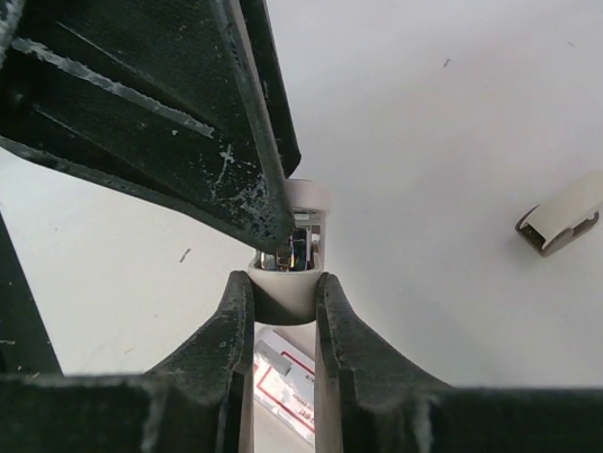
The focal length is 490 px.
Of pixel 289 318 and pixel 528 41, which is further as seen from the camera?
pixel 528 41

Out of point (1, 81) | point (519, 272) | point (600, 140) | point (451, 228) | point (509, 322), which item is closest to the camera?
point (1, 81)

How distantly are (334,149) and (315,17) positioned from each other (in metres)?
0.188

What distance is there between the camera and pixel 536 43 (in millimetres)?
474

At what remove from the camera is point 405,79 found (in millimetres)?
444

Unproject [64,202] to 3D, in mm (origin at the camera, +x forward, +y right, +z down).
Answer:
(370, -183, -19)

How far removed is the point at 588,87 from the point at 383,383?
0.463 metres

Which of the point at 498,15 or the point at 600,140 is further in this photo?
the point at 498,15

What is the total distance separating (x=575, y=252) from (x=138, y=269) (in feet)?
0.997

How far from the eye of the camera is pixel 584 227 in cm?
34.3

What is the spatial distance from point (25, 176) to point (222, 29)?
0.352 m

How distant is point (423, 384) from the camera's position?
0.072 meters

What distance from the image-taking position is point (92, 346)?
0.997 ft

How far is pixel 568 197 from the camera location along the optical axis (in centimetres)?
32.1

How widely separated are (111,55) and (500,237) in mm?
305

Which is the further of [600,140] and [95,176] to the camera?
[600,140]

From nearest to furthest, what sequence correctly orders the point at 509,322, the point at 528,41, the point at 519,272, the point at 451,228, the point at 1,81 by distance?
1. the point at 1,81
2. the point at 509,322
3. the point at 519,272
4. the point at 451,228
5. the point at 528,41

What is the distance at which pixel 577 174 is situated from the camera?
0.378 meters

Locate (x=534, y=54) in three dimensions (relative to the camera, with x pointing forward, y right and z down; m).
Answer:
(0.463, 0.223, -0.164)

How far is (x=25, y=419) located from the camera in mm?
32

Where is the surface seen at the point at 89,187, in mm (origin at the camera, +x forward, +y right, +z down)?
(379, -167, -31)

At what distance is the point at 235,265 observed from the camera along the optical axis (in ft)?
1.103

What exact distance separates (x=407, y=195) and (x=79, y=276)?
244 millimetres
